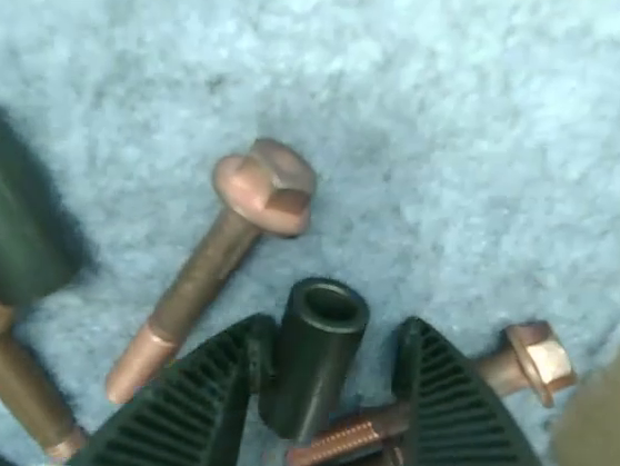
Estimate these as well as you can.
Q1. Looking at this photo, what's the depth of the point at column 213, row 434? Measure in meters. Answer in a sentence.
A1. It's roughly 0.087 m from the lens.

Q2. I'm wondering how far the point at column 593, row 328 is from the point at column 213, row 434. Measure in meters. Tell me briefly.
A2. About 0.088 m, straight-line.

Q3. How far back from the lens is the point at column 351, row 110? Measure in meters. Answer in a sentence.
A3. Its depth is about 0.090 m.

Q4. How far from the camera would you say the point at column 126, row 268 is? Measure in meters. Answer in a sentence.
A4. I'd say 0.106 m.

